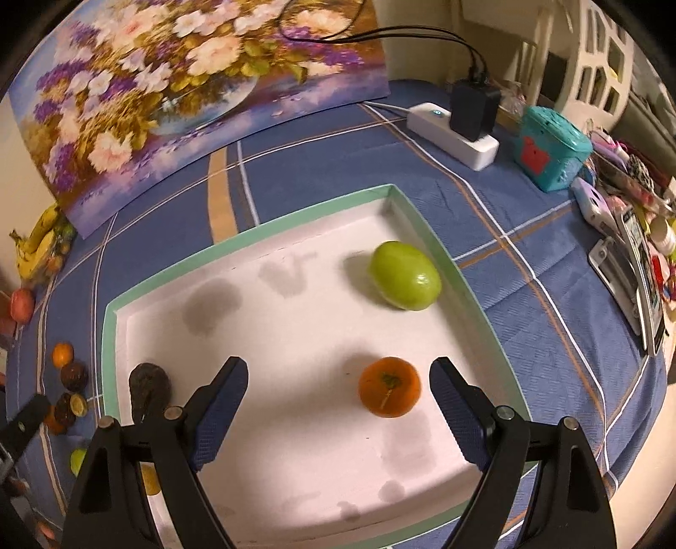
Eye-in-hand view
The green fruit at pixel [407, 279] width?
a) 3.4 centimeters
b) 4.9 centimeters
b)
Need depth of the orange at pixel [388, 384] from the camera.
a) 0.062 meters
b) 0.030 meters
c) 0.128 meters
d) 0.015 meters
c)
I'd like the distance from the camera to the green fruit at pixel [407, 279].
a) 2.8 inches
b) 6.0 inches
b)
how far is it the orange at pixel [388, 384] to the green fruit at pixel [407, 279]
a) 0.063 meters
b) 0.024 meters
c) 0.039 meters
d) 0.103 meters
a)
